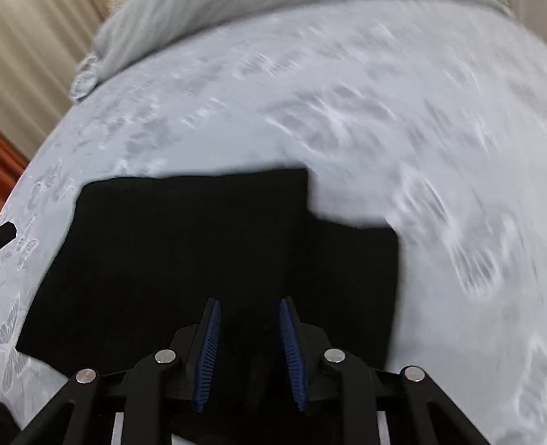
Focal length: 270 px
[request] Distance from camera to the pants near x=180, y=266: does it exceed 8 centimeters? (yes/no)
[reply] Yes
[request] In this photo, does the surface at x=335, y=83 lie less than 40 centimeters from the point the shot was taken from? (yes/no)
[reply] Yes
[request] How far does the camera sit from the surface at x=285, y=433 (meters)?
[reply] Roughly 0.110 meters from the viewpoint.
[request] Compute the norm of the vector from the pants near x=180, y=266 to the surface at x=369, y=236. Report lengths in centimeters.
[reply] Roughly 14.1 centimeters in a straight line.
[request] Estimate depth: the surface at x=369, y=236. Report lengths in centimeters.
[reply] It's roughly 18.3 centimeters from the lens.
